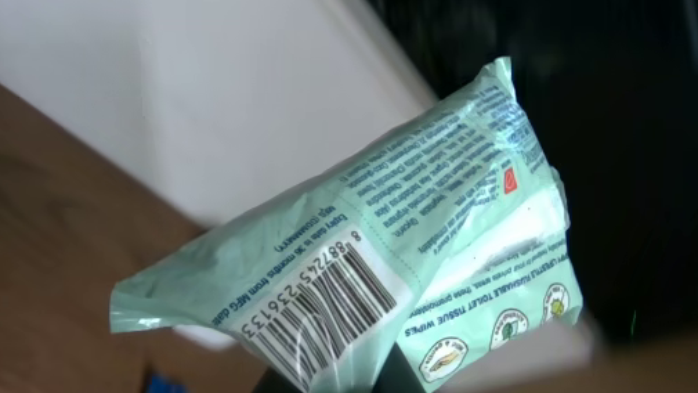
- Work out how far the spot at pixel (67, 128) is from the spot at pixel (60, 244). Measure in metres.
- 0.151 meters
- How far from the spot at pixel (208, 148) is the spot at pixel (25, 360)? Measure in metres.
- 0.290 meters
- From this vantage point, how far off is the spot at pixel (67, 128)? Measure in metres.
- 0.536 meters
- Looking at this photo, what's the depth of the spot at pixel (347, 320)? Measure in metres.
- 0.073 meters
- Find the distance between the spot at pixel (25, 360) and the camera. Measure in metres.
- 0.411 meters
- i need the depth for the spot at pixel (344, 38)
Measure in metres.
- 0.465 meters
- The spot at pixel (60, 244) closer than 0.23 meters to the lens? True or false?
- false
